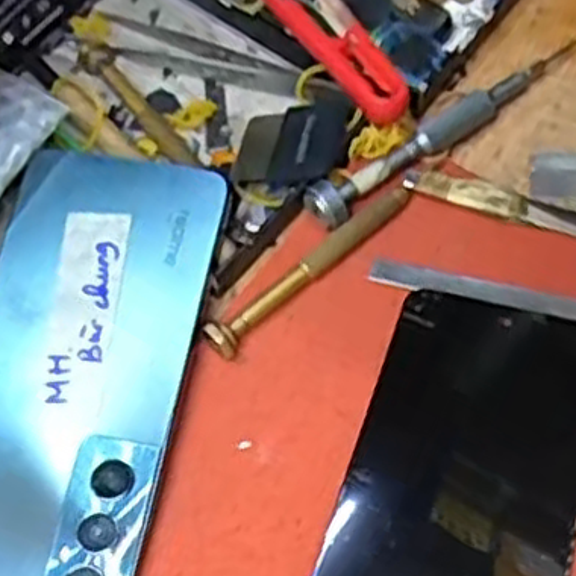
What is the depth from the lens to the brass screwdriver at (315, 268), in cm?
34.2
